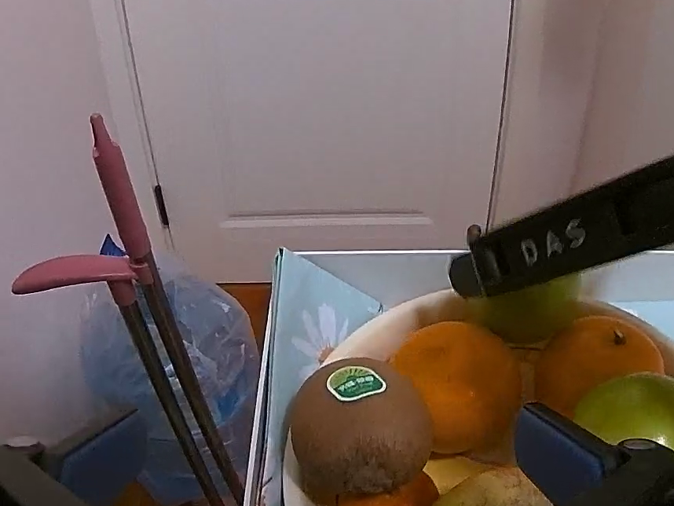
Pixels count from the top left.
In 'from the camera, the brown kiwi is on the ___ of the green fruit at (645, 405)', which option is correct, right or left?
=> left
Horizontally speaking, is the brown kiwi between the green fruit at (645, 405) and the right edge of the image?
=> no
